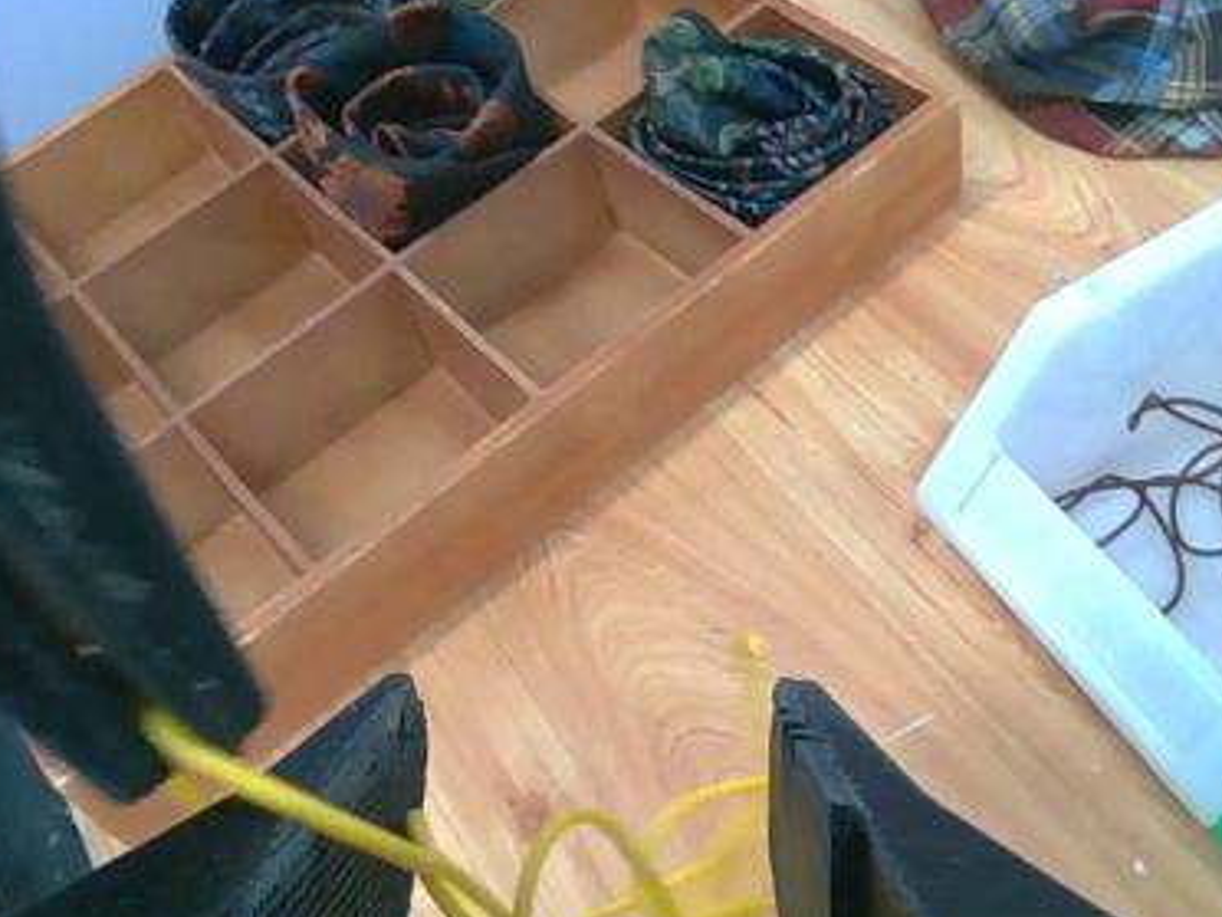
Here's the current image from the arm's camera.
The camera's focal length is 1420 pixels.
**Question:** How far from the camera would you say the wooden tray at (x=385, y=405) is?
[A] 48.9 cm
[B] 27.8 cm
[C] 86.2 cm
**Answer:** A

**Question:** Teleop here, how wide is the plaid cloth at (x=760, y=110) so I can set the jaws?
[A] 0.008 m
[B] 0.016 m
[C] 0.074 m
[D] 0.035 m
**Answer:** C

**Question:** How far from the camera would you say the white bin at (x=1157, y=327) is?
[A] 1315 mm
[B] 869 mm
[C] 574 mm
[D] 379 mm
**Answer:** D

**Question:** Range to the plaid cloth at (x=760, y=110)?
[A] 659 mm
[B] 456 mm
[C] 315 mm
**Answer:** B

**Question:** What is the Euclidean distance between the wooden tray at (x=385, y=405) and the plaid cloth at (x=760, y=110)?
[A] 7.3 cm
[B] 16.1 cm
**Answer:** B

